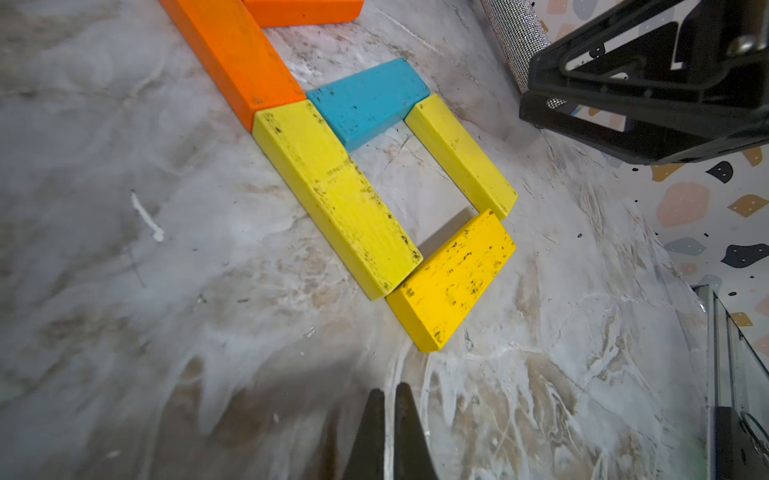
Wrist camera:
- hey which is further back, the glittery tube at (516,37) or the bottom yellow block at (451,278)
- It's the glittery tube.
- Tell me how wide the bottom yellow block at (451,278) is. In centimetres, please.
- Around 3.1 cm, I'd say.
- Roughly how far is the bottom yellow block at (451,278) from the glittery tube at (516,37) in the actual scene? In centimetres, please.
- roughly 29.4 cm
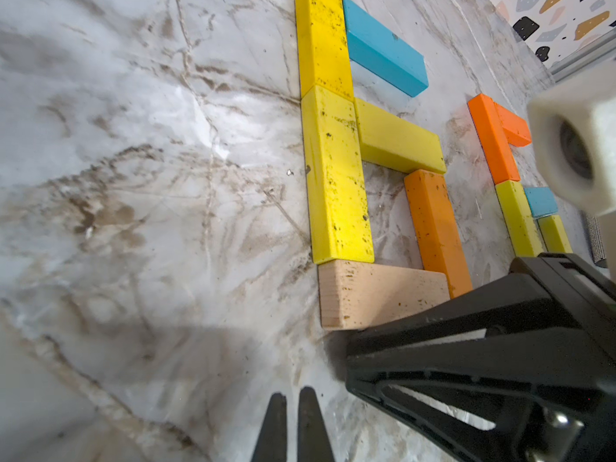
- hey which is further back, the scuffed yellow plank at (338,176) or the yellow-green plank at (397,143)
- It's the yellow-green plank.
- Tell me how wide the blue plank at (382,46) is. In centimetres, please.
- Around 3.5 cm, I'd say.
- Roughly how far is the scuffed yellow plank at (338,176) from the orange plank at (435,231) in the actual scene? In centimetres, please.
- roughly 8.5 cm
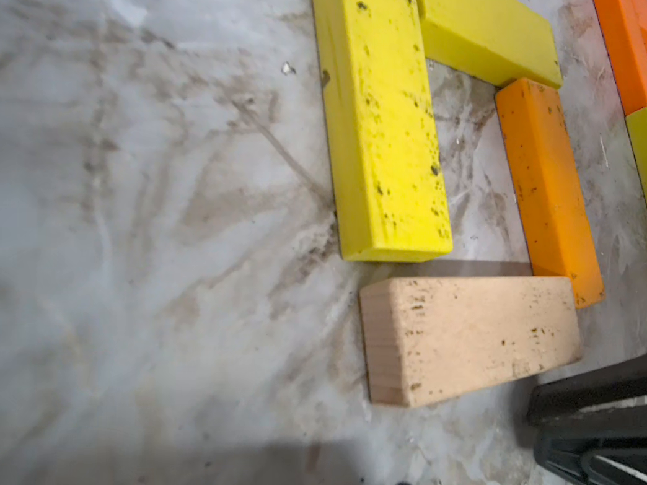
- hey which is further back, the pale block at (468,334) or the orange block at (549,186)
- It's the orange block.
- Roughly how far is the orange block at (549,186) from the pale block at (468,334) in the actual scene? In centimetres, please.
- roughly 8.1 cm
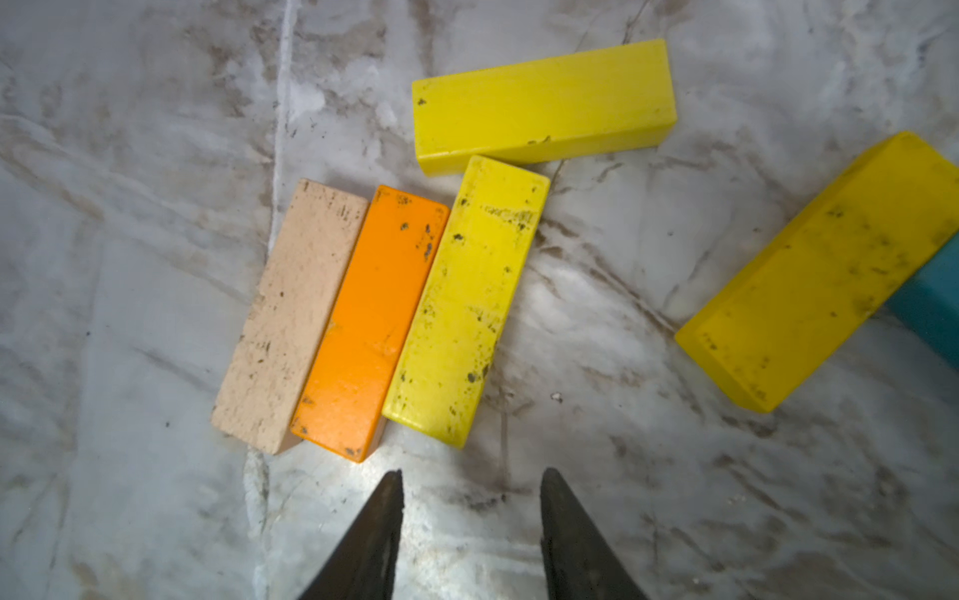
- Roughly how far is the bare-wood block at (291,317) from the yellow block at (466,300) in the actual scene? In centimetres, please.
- roughly 6.5 cm
